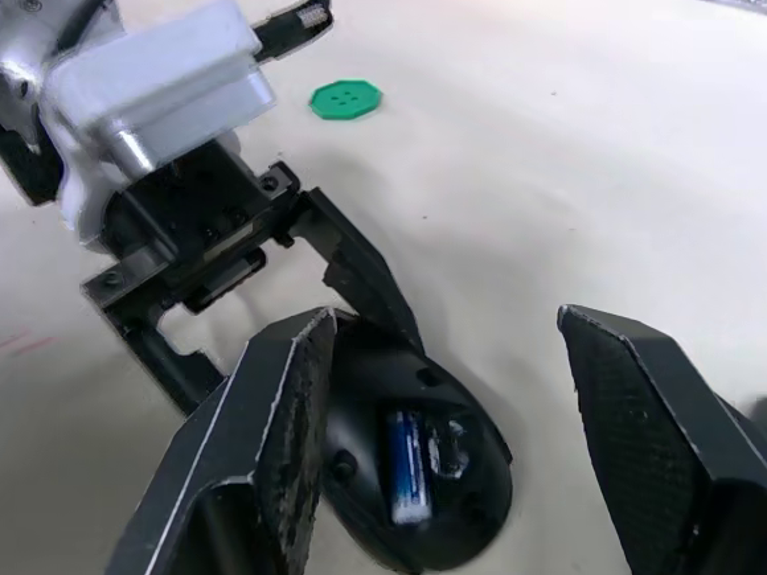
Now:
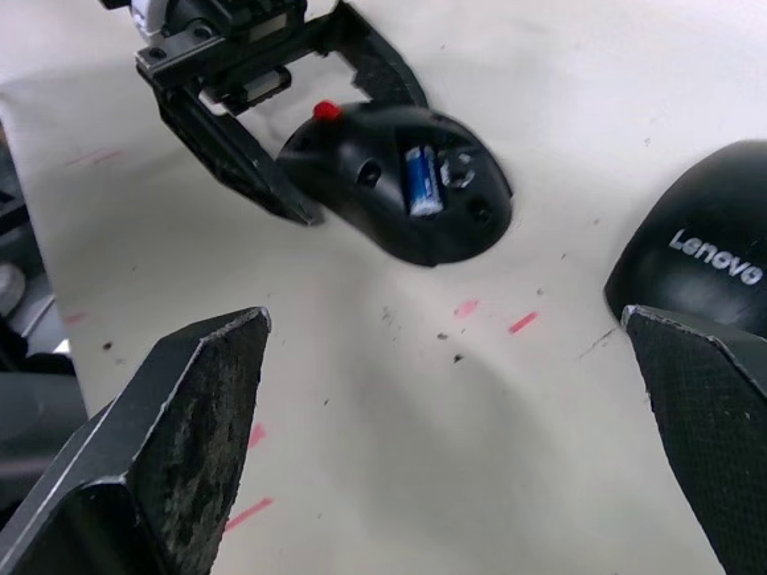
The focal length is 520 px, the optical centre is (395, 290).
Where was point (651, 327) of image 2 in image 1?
on the gripper
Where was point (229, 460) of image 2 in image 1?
on the gripper
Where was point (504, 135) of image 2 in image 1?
[505, 352]
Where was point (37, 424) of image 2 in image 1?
out of view
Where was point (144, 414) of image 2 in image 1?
on the gripper
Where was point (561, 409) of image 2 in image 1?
out of view
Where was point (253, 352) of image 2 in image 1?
on the gripper
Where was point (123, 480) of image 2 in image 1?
on the gripper
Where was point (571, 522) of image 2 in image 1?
out of view
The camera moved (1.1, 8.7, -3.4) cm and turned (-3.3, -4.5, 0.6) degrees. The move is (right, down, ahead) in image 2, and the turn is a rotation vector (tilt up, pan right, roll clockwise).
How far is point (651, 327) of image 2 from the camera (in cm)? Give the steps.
In image 1: it moves with the camera, so can't triangulate
Estimated depth: about 9.2 cm
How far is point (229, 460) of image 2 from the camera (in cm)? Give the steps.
In image 1: it moves with the camera, so can't triangulate
Estimated depth: about 7.8 cm
